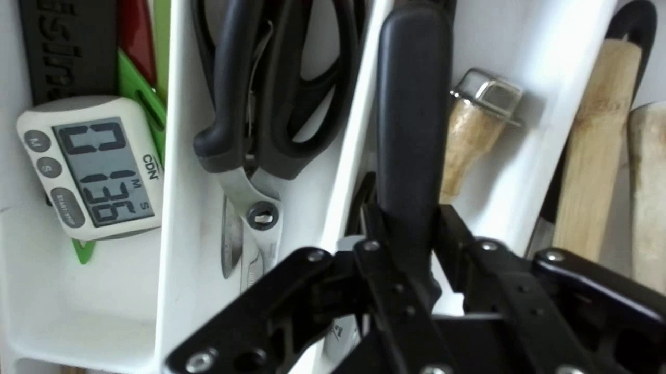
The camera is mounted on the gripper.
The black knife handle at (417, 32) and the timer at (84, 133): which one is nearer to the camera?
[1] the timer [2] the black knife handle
2
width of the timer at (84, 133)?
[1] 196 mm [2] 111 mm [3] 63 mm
3
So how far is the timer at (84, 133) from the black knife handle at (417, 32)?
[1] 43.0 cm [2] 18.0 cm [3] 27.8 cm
2
